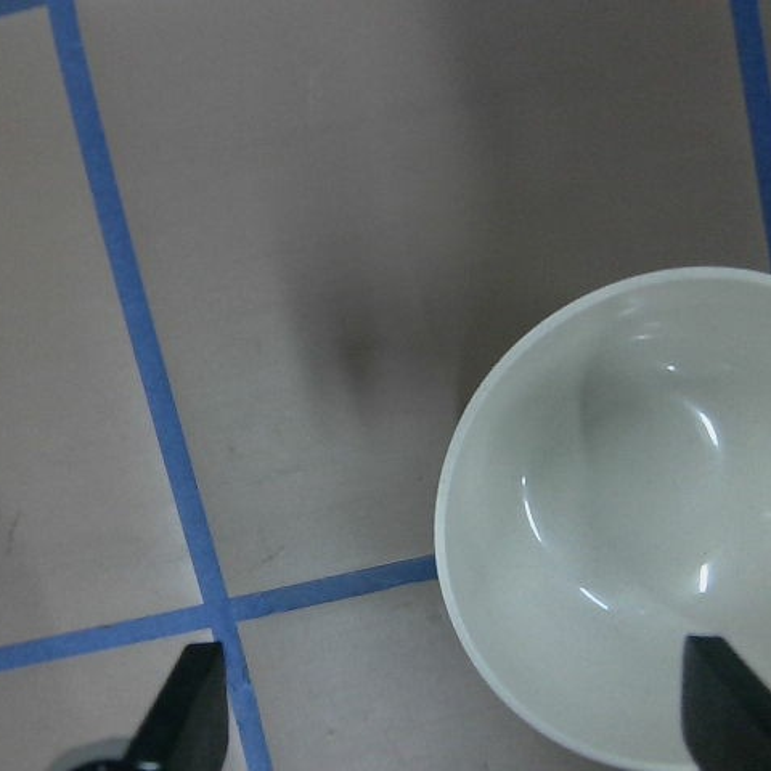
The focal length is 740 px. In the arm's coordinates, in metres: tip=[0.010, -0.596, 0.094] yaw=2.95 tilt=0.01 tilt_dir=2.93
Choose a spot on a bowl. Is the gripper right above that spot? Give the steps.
Bowl: pixel (673, 461)
Where the gripper would land: (426, 527)
Gap right in the image: about 0.083 m
Gap up in the image: about 0.020 m
Image right, in the arm's axes = (cos(yaw), sin(yaw)) = (cos(2.95), sin(2.95)) = (-0.982, 0.190)
Image up, in the arm's axes = (-sin(yaw), cos(yaw)) = (-0.190, -0.982)
Move = gap right * image right + gap up * image up = 0.083 * (-0.982, 0.190) + 0.020 * (-0.190, -0.982) = (-0.085, -0.004) m
Goal = tip + move = (0.010, -0.596) + (-0.085, -0.004) = (-0.075, -0.600) m
Length of the move = sqrt((-0.085)^2 + (-0.004)^2) = 0.085 m
Lined up (within 0.02 m)? 0.085 >= 0.02, so no
